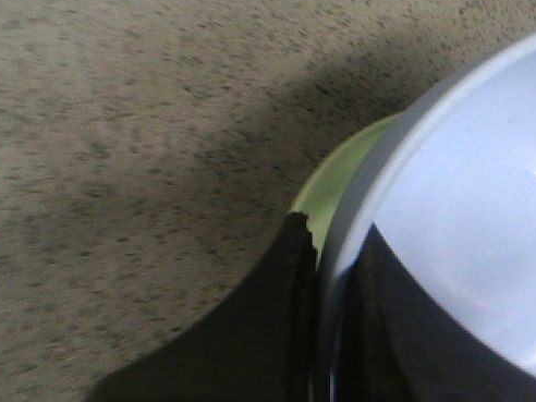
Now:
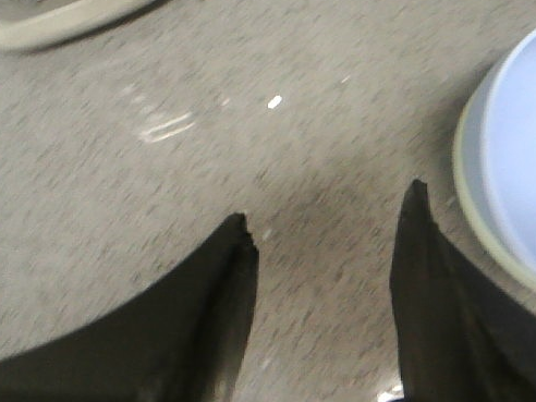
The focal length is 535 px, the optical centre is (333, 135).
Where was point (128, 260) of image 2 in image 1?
out of view
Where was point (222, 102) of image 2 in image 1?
out of view
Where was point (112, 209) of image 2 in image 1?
out of view
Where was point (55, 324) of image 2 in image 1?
out of view
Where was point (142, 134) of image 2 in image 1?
out of view
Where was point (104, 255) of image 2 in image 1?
out of view
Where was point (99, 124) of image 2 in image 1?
out of view
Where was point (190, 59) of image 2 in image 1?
out of view
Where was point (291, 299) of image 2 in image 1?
out of view
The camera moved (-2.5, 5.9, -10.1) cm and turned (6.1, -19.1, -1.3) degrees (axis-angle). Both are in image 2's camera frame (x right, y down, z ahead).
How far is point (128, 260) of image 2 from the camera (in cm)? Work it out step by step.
Same point in image 1: out of view, so can't triangulate
Depth ≈ 29.7 cm
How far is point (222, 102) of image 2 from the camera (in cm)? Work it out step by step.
Same point in image 1: out of view, so can't triangulate
Depth ≈ 32.5 cm
